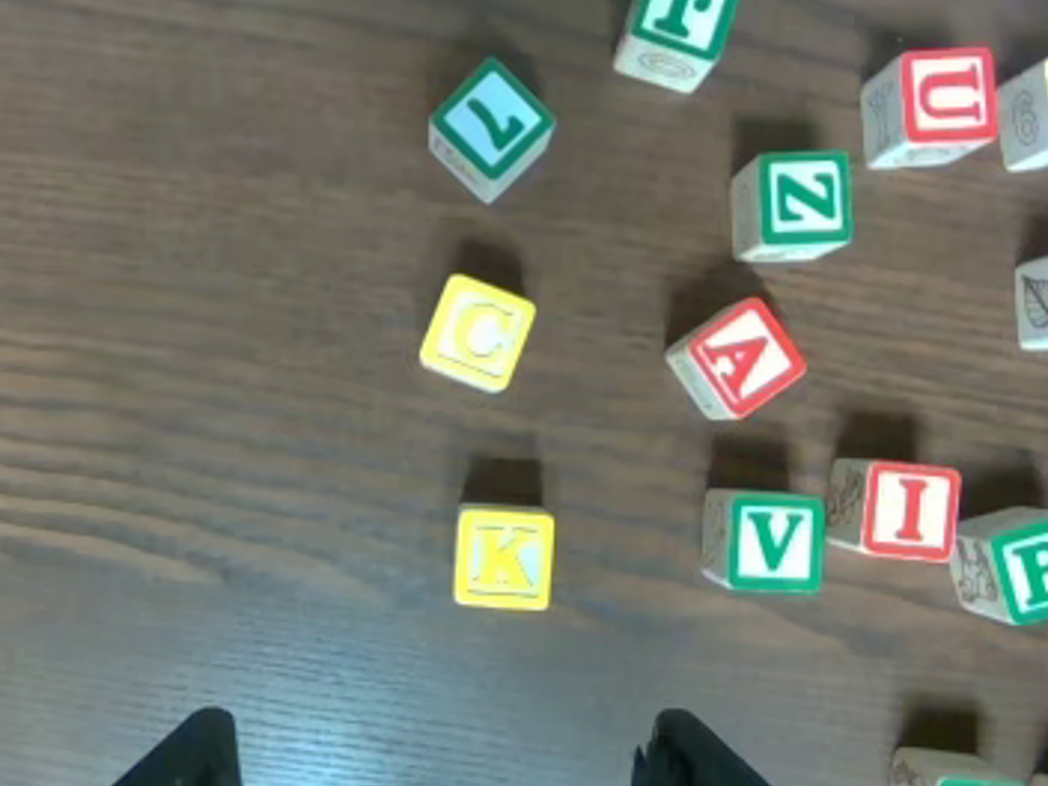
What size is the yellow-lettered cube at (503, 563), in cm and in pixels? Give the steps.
True span: about 3.1 cm
Edge pixels: (500, 605), (508, 507)
Span in pixels = sqrt((508 - 500)^2 + (605 - 507)^2) = 98 px
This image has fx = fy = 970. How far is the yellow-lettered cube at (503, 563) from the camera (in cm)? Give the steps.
Distance = focal length * true span / span in pixels = 970 * 3.1 / 98 = 30.7 cm
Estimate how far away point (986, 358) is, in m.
0.338
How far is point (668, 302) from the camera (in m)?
0.338
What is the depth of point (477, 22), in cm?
34.0
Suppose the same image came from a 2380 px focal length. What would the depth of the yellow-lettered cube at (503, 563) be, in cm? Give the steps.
Distance = focal length * true span / span in pixels = 2380 * 3.1 / 98 = 75.3 cm
